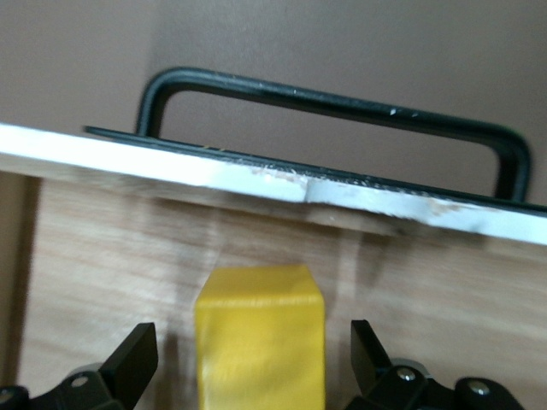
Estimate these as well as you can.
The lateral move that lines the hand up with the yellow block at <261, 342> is 0.2 inches to the right.
